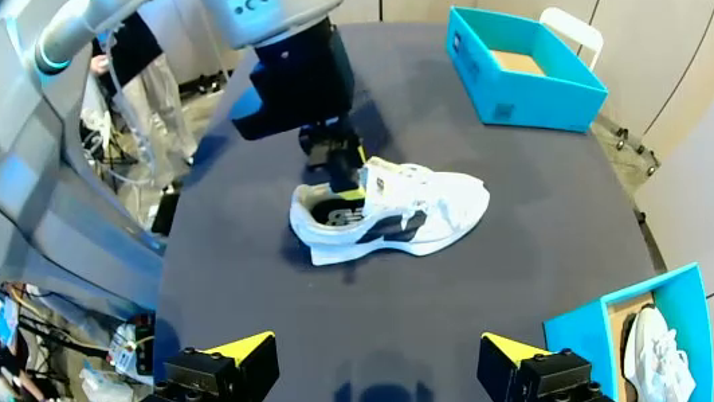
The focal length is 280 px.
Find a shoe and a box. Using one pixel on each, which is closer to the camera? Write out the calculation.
Shoe: at (416, 210), depth ≈ 36.6 cm
Box: at (524, 78), depth ≈ 42.0 cm
Depths: 36.6 < 42.0
Closer: shoe
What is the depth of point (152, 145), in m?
1.116
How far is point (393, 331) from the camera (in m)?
0.371
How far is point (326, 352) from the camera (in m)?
0.359
